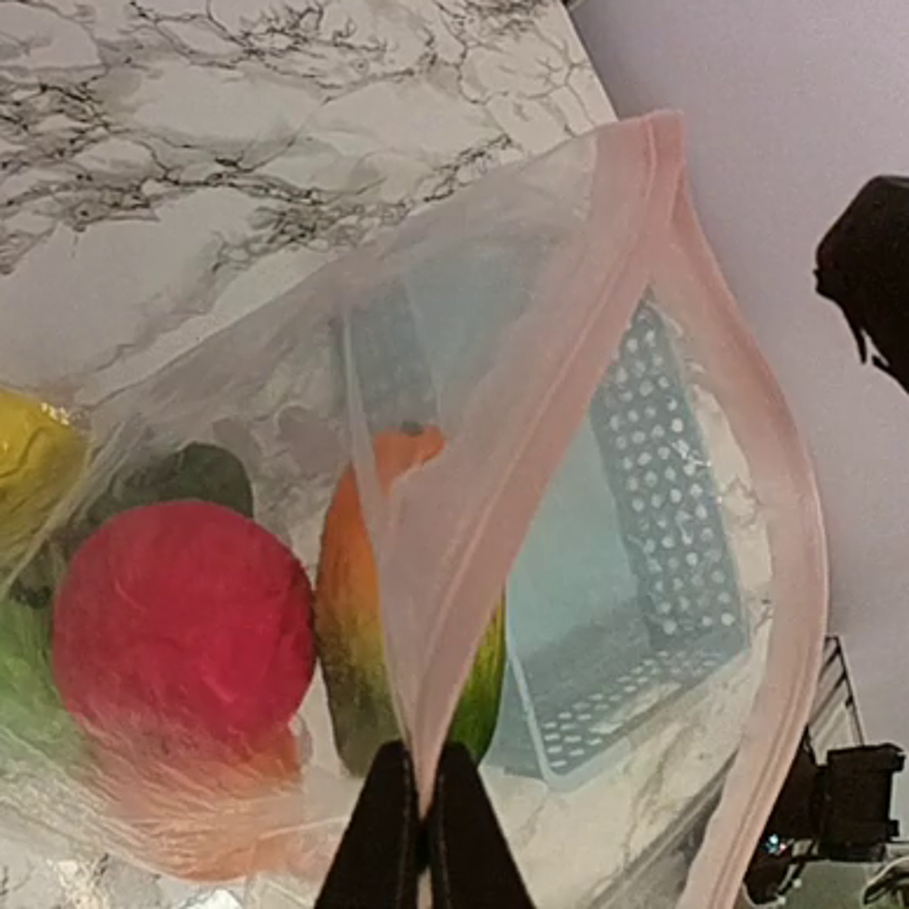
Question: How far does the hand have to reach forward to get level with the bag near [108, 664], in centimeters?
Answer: 7.8

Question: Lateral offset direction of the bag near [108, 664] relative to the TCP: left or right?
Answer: left

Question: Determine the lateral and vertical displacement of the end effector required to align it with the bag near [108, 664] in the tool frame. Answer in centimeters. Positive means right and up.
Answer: -8.4, -6.7

